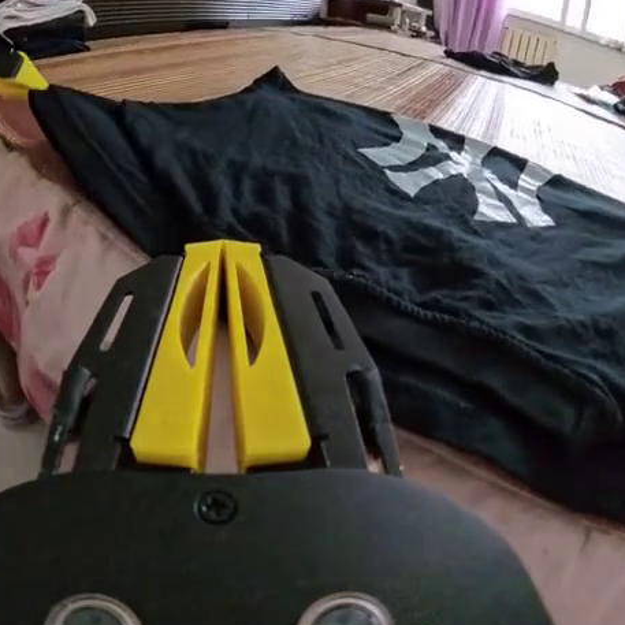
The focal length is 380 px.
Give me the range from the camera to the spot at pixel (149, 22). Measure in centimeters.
120.8 cm.

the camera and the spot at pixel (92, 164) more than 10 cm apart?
Yes.

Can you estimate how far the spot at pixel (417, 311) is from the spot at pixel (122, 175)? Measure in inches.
9.6 in.

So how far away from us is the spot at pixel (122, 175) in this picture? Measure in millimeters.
270 mm.

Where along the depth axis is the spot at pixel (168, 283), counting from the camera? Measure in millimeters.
93 mm.

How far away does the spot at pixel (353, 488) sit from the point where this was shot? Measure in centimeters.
5.8 cm.

